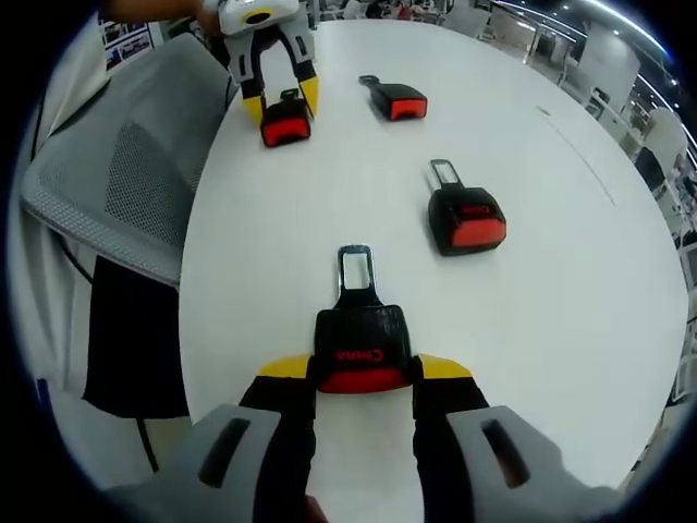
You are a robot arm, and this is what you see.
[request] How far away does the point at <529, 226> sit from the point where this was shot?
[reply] 17.6 centimeters, roughly.
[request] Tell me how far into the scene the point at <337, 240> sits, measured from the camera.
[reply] It's about 16.8 centimeters away.
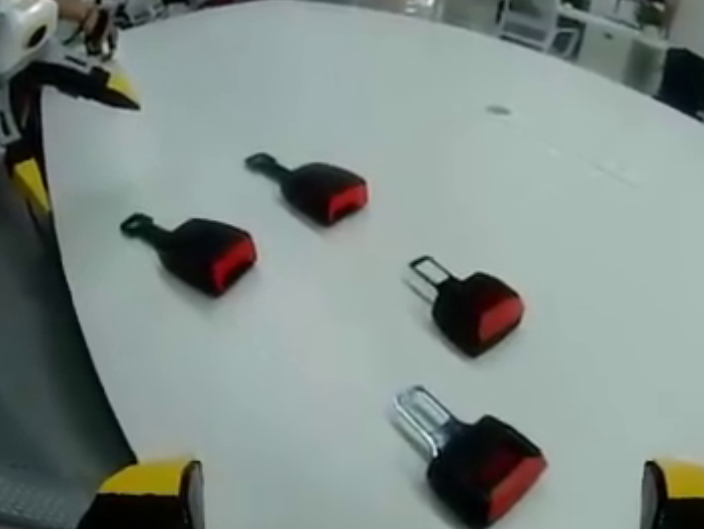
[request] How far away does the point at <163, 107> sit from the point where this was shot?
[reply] 66.6 centimeters, roughly.
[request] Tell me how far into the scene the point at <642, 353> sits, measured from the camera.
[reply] It's about 27.9 centimeters away.
